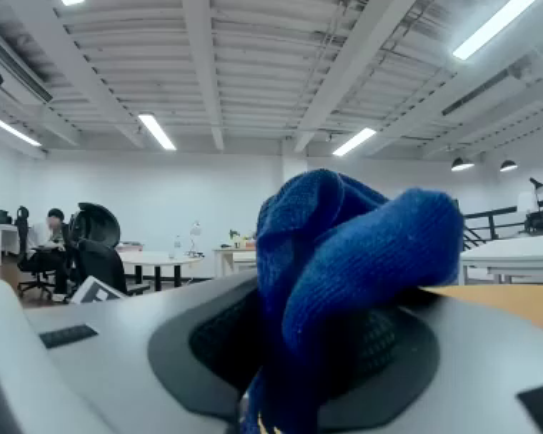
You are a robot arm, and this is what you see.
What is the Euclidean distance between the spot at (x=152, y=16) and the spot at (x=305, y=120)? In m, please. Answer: 2.54 m or so.
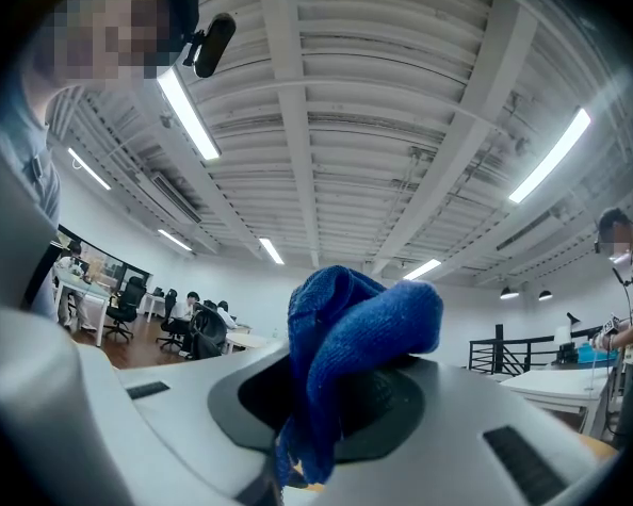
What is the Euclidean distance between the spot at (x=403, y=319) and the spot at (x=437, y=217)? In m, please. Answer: 2.92 m or so.
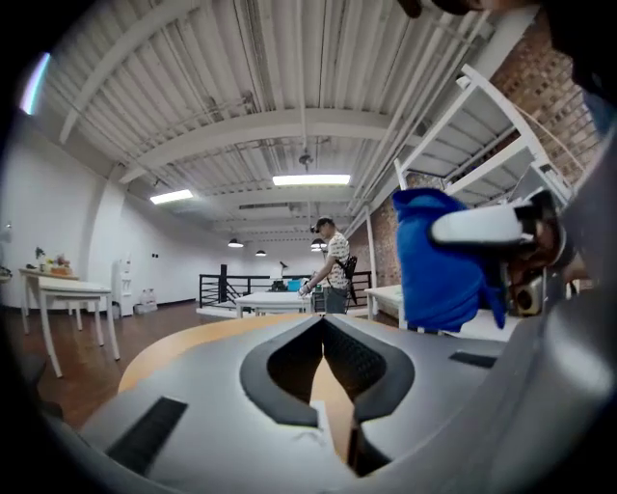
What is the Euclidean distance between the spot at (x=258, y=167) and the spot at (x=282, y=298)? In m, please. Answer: 2.33 m or so.
